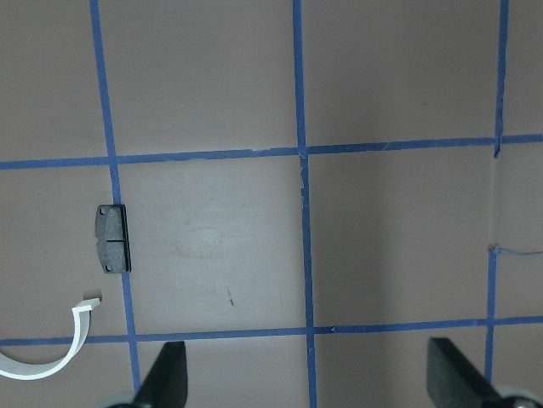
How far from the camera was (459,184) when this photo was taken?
0.501m

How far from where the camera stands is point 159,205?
0.513m

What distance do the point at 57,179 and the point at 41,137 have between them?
0.054m

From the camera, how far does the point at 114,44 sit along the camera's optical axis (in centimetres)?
47.4

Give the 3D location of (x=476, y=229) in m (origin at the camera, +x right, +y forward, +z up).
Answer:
(0.267, 0.513, -0.033)

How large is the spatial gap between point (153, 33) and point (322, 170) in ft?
0.852

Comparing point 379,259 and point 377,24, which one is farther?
point 379,259

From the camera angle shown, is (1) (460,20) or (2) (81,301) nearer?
(1) (460,20)

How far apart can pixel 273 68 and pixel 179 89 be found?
117 mm

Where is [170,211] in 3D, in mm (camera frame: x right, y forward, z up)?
(-130, 515, -10)

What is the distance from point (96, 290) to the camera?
54.0cm

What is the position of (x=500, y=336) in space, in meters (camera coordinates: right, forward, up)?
(0.317, 0.544, -0.183)

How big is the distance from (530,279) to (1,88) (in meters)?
0.720

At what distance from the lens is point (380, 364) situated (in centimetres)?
55.6

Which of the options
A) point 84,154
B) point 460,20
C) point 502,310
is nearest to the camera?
point 460,20

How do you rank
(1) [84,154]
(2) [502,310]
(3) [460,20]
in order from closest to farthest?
(3) [460,20] < (1) [84,154] < (2) [502,310]

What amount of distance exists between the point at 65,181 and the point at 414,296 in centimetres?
48.0

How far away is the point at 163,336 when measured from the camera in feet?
1.810

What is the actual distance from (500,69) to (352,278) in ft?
1.032

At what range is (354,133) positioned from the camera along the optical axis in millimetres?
490

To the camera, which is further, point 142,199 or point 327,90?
point 142,199

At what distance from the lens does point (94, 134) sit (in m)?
0.497

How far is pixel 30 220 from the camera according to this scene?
52.1 centimetres
